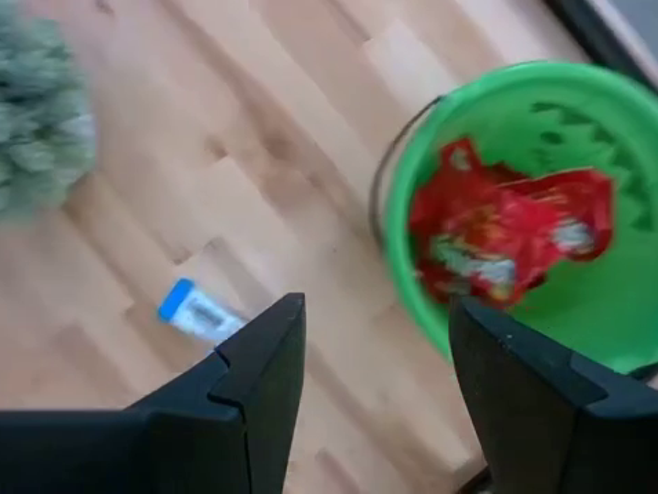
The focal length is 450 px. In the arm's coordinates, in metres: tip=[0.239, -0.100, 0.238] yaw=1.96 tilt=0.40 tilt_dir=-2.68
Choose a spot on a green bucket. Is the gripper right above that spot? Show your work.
Green bucket: at (552, 116)
Where the gripper would land: (368, 277)
Error right in the image ~ 0.107 m
Error up in the image ~ 0.099 m
Image right, in the arm's axes = (cos(yaw), sin(yaw)) = (cos(1.96), sin(1.96)) = (-0.379, 0.925)
Image up, in the arm's axes = (-sin(yaw), cos(yaw)) = (-0.925, -0.379)
Move = error right * image right + error up * image up = 0.107 * (-0.379, 0.925) + 0.099 * (-0.925, -0.379) = (-0.132, 0.061) m
Target = tip + move = (0.239, -0.100) + (-0.132, 0.061) = (0.107, -0.039) m
Length of the move = sqrt((-0.132)**2 + 0.061**2) = 0.145 m
Lined up (within 0.02 m)? 0.145 >= 0.02, so no
